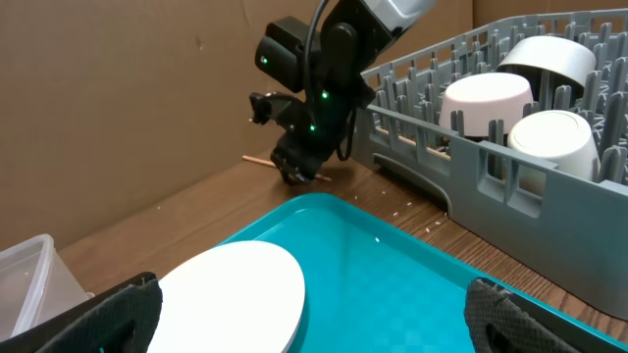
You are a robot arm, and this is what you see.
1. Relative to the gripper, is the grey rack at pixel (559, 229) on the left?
No
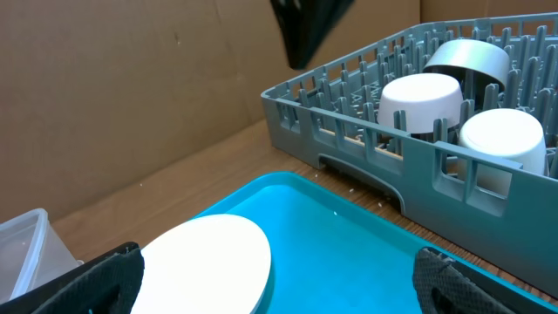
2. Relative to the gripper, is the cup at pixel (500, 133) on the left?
No
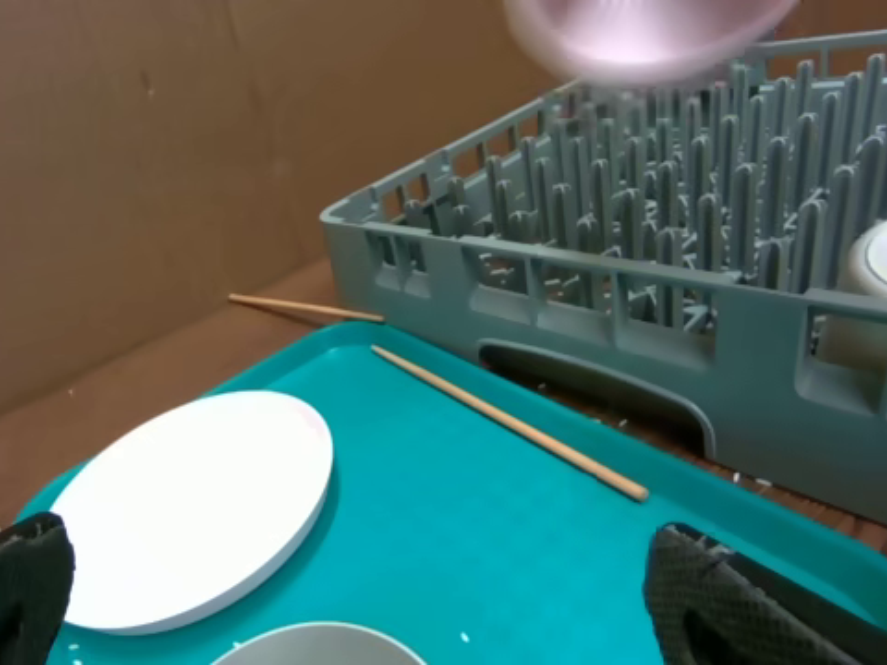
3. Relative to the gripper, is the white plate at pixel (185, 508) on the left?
Yes
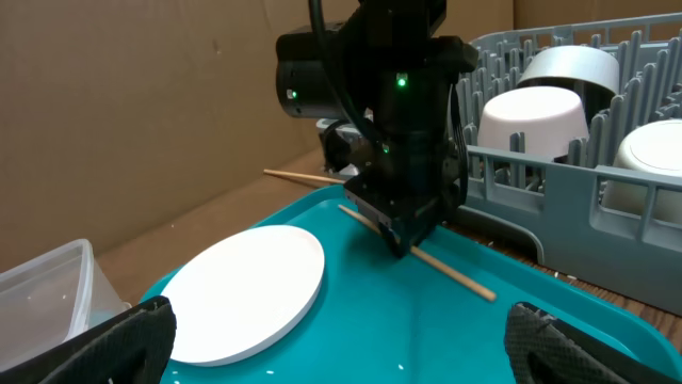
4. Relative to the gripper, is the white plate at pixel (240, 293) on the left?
Yes
